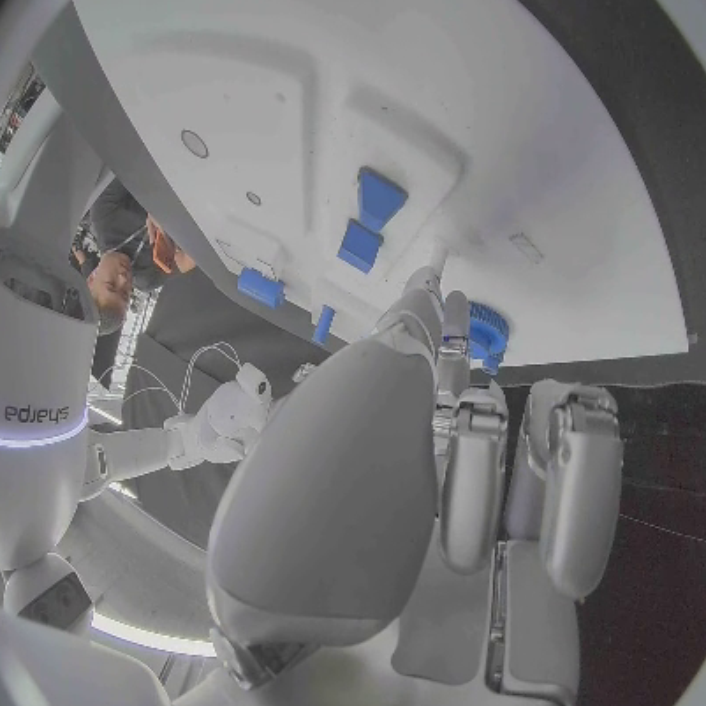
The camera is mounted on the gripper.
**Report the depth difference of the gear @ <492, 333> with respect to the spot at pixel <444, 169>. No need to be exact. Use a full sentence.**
The extra depth of the gear @ <492, 333> over the spot at pixel <444, 169> is 79 millimeters.

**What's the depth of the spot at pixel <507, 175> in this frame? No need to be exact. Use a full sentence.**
The spot at pixel <507, 175> sits 73 millimeters from the camera.

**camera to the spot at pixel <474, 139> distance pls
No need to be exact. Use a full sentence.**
The distance between the lens and the spot at pixel <474, 139> is 69 millimeters.

